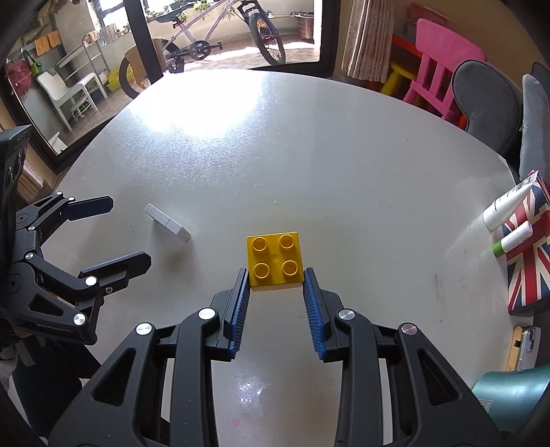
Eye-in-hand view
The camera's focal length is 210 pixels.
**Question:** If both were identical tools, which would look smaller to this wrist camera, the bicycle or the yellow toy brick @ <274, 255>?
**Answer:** the bicycle

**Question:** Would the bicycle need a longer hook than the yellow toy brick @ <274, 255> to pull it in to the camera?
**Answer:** yes

